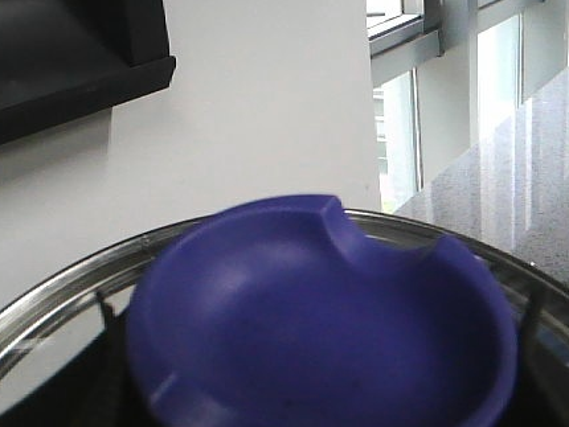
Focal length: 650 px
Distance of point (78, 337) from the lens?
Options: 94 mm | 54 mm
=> 94 mm
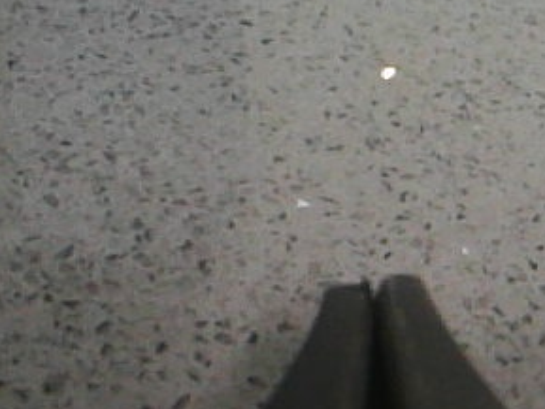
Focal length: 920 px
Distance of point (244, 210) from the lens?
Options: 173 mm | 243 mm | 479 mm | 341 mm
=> 173 mm
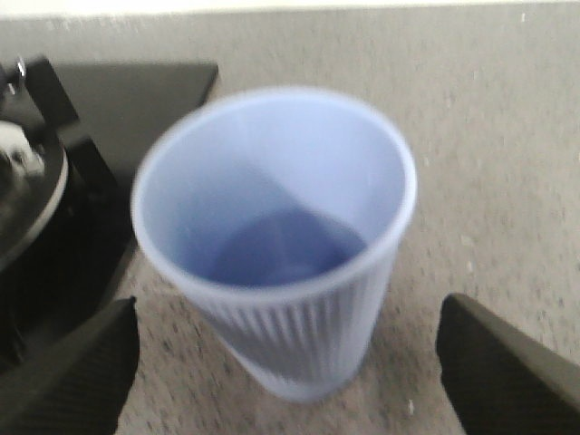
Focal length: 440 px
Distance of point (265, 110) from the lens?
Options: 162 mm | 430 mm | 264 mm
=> 162 mm
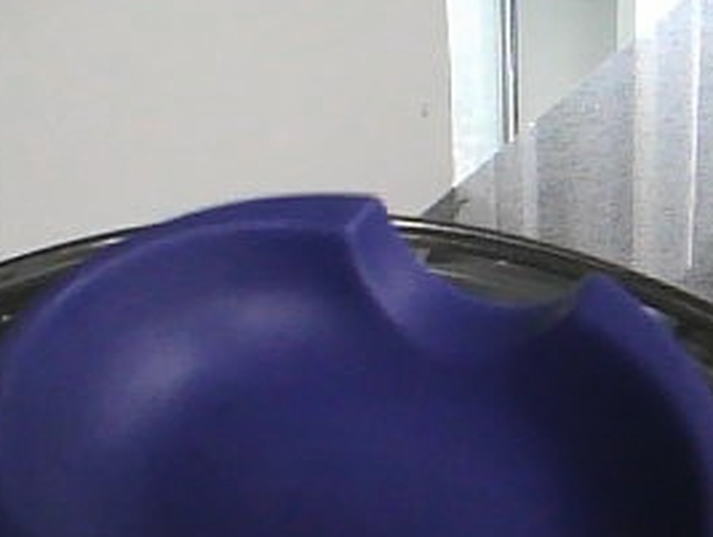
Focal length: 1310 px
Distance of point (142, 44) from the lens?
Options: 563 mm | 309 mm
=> 563 mm
